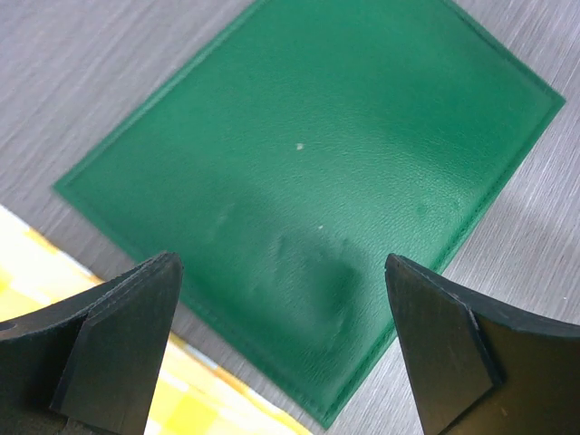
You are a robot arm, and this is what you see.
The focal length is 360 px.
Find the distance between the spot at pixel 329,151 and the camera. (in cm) 18.2 cm
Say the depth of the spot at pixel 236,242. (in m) 0.169 m
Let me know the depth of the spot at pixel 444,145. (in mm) 191 mm
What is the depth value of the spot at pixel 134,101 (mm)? 259 mm
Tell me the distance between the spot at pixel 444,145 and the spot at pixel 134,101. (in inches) 8.4 in
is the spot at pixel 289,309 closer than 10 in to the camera yes
